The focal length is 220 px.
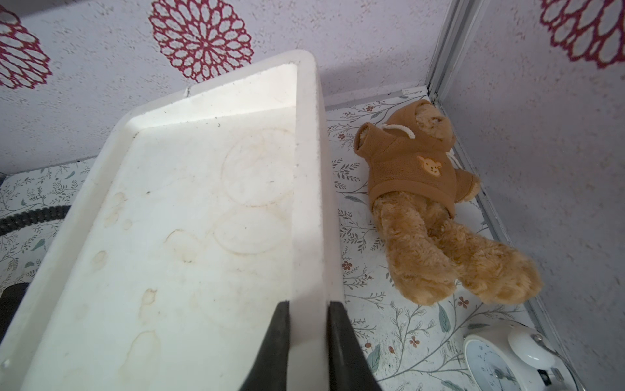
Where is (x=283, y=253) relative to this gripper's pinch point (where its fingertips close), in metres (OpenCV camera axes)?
(-0.016, -0.018, 0.029)

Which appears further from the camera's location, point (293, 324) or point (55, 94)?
point (55, 94)

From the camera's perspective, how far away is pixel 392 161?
320 millimetres

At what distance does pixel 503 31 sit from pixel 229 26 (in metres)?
0.438

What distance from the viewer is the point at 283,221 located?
0.434ft

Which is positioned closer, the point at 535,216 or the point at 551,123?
the point at 551,123

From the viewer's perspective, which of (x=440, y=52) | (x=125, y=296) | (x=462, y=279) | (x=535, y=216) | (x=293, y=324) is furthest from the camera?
(x=440, y=52)

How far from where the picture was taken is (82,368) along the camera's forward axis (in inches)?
4.86

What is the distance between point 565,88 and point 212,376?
43.0cm

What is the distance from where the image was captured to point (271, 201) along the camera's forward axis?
14.0 centimetres

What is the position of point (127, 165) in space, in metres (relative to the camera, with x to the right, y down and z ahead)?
(-0.163, -0.022, 0.195)

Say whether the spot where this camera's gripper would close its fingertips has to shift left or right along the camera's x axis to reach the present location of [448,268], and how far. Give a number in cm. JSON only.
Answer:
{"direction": "right", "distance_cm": 13.9}

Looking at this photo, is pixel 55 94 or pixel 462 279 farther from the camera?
pixel 55 94

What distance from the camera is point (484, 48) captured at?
0.365 metres

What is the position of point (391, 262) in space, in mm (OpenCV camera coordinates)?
(94, 77, 253)

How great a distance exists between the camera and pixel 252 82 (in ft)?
0.537

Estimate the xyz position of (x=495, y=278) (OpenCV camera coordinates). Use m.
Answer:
(0.199, 0.087, 0.233)

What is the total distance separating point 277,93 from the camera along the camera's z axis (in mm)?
166

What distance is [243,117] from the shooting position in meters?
0.181

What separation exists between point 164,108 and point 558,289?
52.0cm

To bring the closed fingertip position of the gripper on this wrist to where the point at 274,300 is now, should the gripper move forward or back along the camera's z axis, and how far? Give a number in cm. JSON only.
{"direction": "forward", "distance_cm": 1.9}

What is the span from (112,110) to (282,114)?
0.549 m

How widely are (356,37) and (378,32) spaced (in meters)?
0.041

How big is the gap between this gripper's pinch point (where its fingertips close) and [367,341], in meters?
0.272

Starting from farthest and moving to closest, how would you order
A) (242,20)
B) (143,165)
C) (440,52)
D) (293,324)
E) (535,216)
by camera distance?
(440,52), (242,20), (535,216), (143,165), (293,324)

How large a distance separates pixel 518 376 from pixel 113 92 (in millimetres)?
755

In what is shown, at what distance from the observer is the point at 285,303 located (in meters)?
0.085
